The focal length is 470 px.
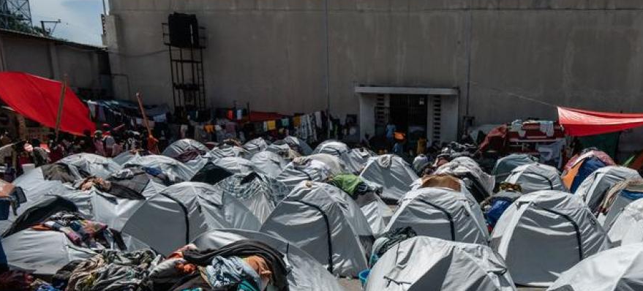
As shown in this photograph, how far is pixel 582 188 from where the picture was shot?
1105 cm

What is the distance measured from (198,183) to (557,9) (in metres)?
17.2

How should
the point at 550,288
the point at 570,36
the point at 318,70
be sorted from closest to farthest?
the point at 550,288, the point at 570,36, the point at 318,70

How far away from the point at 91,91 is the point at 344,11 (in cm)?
1297

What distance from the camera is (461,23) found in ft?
68.7

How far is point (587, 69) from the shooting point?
19.2m

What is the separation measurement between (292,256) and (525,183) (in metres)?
8.27

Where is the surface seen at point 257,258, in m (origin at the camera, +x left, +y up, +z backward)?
(0.49, -0.94, -3.99)

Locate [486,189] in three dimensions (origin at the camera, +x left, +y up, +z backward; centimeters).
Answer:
(-442, -115, -1188)

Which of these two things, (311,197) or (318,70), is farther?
(318,70)

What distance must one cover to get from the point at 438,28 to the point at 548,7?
4860 millimetres

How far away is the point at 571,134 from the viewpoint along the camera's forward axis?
13.9 m

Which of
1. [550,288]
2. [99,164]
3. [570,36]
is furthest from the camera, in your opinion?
[570,36]

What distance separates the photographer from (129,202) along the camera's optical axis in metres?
9.98

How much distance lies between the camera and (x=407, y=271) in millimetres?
4983

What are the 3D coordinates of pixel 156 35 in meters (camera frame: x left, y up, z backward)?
(7.64, 5.22, -26.13)

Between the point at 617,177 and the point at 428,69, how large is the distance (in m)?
12.4

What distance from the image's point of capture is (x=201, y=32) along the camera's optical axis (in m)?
25.3

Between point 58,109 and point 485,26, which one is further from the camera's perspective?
point 485,26

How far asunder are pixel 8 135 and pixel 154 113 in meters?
5.98

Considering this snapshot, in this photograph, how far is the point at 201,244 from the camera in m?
5.65

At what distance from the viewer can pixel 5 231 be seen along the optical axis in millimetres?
6334

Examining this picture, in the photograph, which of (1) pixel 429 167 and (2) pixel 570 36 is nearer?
(1) pixel 429 167
